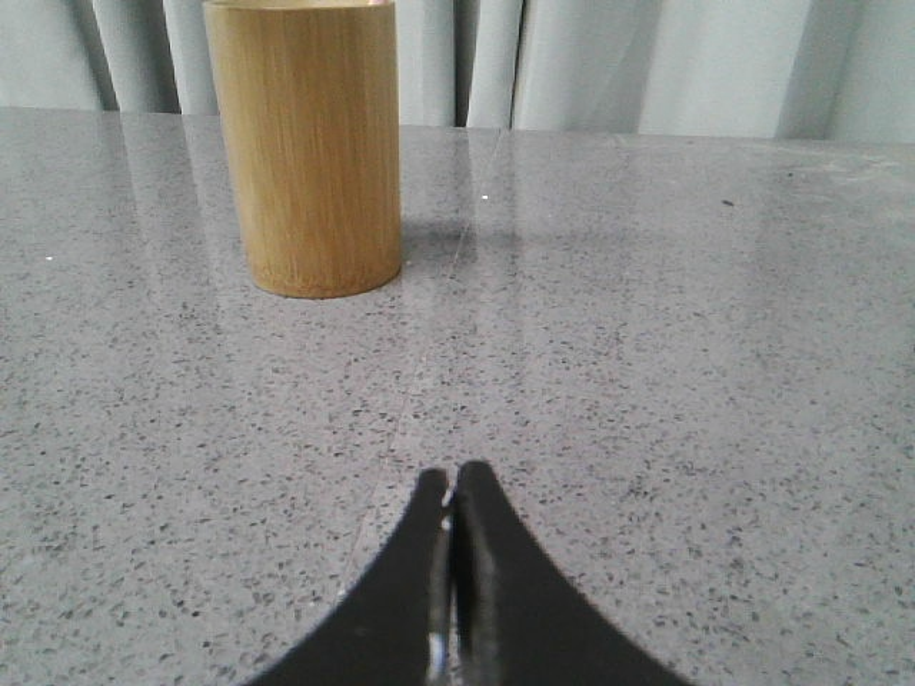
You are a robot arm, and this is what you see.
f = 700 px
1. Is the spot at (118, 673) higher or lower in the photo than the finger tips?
lower
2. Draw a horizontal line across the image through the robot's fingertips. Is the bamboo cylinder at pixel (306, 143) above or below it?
above
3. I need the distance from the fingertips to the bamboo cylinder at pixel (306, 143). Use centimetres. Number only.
22.4
